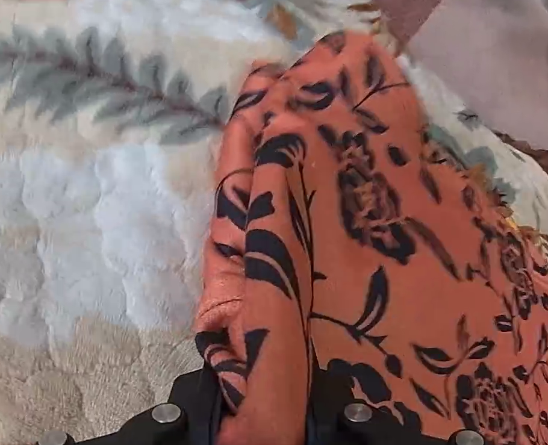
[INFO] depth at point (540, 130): 41.5 cm
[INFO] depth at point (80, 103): 15.1 cm
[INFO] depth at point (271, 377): 8.4 cm
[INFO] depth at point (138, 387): 11.7 cm
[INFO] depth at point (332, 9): 32.0 cm
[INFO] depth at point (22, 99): 13.6 cm
